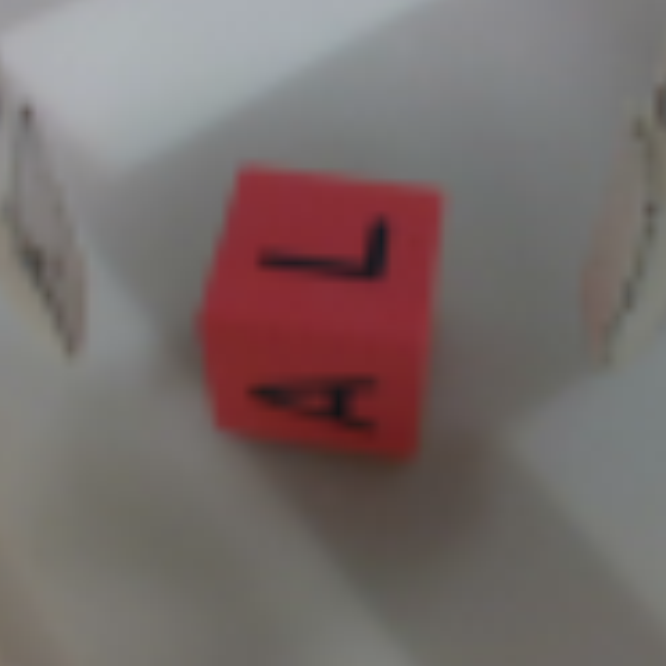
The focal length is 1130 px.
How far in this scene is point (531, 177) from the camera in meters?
0.23

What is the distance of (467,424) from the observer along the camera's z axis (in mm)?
198

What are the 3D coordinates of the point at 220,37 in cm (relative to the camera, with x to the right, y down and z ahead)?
(-2.4, -6.4, 24.6)

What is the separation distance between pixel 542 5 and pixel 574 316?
0.08 metres

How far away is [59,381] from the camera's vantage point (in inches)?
8.04

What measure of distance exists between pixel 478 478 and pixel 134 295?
0.07m

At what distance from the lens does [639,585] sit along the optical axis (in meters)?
0.18

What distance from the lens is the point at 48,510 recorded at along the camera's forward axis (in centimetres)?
19.2

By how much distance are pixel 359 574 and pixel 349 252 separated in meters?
0.05

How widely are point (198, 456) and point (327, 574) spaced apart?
3.1 centimetres

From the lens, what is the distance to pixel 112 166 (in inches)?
8.91

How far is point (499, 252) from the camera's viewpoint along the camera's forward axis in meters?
0.22

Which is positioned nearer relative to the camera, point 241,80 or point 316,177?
point 316,177

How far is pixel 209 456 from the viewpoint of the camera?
7.70 inches

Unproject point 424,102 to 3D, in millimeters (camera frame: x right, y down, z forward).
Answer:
(19, -49, 235)

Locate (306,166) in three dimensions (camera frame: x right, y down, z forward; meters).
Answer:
(-0.005, -0.033, 0.225)

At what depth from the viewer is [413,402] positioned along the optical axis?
176 mm

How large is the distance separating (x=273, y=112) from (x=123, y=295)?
2.05 inches

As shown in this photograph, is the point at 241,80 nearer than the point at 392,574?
No

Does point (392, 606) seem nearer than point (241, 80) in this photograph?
Yes

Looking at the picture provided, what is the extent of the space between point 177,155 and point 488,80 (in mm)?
68
